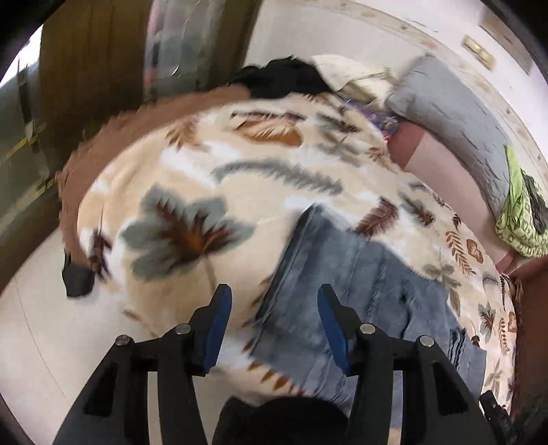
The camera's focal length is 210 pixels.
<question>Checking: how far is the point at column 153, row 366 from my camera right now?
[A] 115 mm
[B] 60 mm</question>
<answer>[B]</answer>
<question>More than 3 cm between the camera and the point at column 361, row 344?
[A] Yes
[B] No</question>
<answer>[A]</answer>
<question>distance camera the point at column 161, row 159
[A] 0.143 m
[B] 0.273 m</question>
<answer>[B]</answer>
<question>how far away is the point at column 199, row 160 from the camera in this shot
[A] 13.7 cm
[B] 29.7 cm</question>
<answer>[B]</answer>
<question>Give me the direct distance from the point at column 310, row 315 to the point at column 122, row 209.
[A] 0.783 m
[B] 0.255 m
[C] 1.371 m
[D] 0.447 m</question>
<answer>[B]</answer>
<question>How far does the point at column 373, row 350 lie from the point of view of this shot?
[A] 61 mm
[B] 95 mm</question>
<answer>[A]</answer>
